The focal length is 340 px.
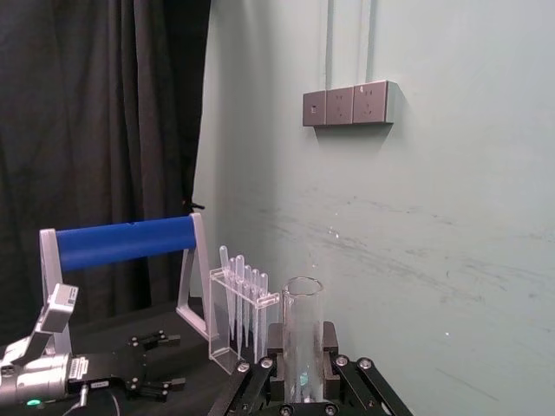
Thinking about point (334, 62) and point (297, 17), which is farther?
point (297, 17)

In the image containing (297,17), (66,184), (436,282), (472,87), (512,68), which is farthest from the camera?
(66,184)

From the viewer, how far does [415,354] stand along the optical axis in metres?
0.771

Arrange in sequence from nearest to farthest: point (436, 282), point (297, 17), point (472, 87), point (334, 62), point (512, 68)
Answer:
point (512, 68)
point (472, 87)
point (436, 282)
point (334, 62)
point (297, 17)

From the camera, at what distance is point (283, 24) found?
3.340ft

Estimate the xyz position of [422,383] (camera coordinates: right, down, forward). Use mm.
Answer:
(320, 384, 764)

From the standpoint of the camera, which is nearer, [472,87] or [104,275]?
[472,87]

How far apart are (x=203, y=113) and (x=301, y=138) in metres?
0.652

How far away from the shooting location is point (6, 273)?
44.16 inches

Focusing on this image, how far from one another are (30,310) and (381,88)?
1332 mm

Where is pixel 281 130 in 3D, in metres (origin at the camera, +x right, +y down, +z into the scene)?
(0.001, -0.261, 1.074)

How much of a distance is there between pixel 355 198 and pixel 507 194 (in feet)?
1.126

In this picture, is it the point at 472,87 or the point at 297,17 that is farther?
the point at 297,17

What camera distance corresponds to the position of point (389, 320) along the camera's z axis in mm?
818

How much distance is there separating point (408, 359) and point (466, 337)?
16.3cm

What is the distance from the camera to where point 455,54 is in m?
0.645

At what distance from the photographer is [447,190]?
26.84 inches

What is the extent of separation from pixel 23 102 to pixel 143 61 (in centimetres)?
42.6

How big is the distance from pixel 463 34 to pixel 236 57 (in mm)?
821

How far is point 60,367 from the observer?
441 millimetres

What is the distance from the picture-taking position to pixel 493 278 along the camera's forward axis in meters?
0.629

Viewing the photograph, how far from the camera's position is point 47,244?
56.5 cm

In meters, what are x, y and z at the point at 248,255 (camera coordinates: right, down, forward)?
(-0.123, 0.158, 1.297)
